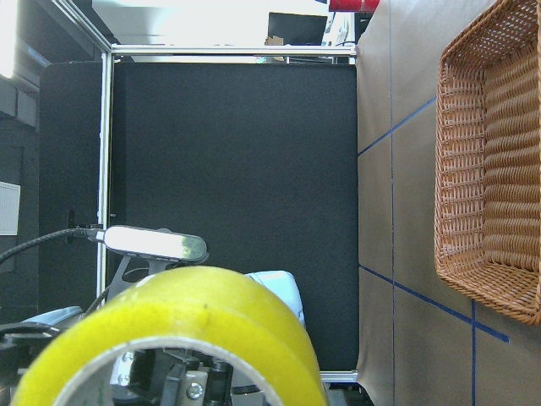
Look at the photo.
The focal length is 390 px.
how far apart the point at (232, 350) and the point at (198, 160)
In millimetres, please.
about 1362 mm
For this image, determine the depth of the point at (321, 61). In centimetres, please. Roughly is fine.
about 146 cm
